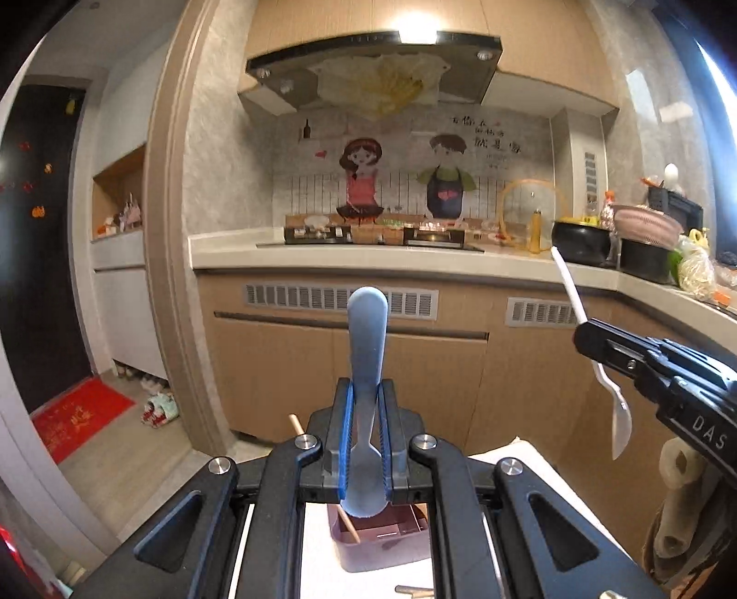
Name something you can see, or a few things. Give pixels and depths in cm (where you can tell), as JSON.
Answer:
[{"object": "purple bin", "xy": [382, 538]}, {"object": "blue spoon", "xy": [367, 350], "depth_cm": 10.3}]

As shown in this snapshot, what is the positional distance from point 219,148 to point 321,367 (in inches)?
36.25

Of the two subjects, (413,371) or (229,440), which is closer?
(413,371)

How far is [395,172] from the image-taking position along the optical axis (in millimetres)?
1184

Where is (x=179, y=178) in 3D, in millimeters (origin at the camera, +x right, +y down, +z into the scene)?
(-613, -440, 698)

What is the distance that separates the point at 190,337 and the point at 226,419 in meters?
0.429

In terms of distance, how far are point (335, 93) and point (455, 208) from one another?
74.7 cm

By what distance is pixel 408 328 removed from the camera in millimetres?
779

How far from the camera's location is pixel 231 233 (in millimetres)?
1037

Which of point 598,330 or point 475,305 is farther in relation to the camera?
point 475,305

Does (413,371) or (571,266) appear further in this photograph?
(413,371)

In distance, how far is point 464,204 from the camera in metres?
1.165

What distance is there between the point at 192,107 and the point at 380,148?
843 millimetres

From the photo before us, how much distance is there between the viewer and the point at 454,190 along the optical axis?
1.155 m

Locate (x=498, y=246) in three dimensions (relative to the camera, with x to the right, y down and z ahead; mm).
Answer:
(543, -278, 1068)

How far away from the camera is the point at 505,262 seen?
0.647m

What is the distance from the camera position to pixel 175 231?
2.408ft

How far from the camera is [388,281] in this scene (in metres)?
0.750
